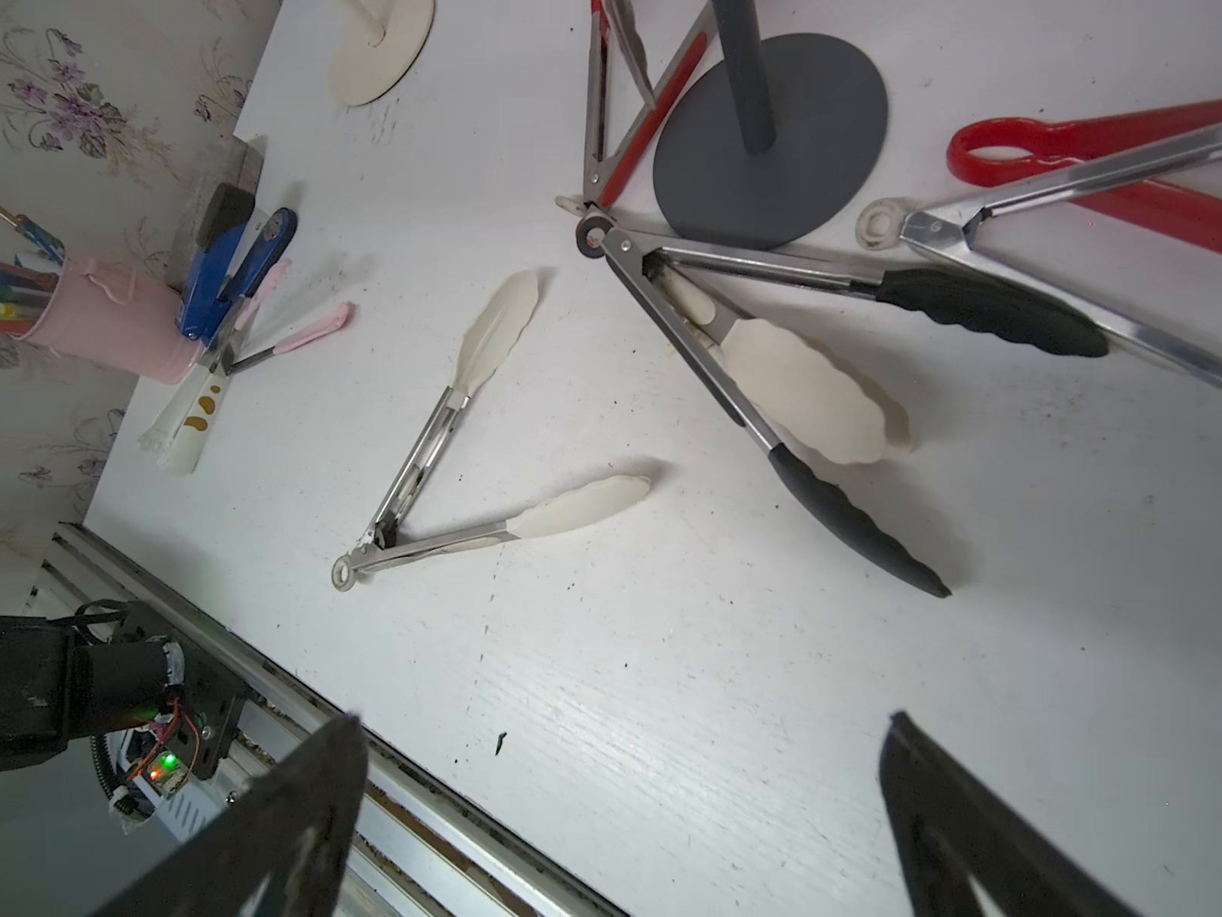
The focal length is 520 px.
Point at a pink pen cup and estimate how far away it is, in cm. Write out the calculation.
Pixel: (111, 310)
Edge pixels: (105, 365), (132, 267)
Size in pixels = √((132 − 105)² + (365 − 267)²) = 102 px
True size ≈ 9.3 cm
Distance = focal length × true size / size in pixels = 520 × 9.3 / 102 = 47.4 cm
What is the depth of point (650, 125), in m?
0.353
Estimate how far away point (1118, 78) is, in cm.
25.0
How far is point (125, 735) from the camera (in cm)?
45.6
